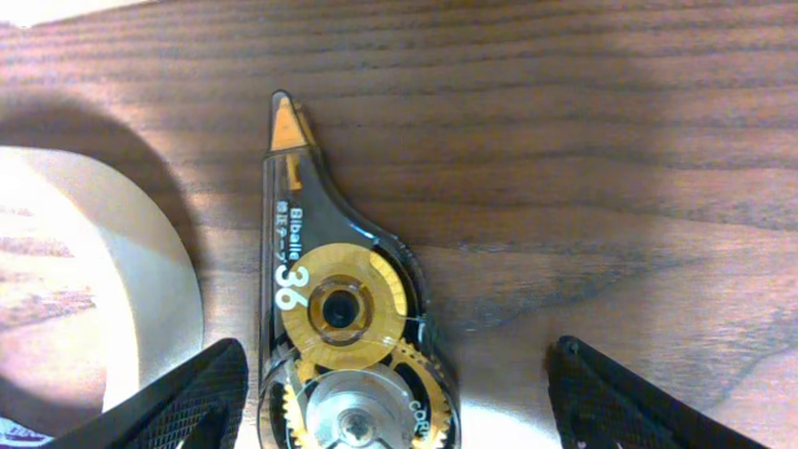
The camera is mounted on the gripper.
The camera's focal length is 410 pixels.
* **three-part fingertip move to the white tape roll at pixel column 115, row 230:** Left 6 cm, up 3 cm and forward 1 cm
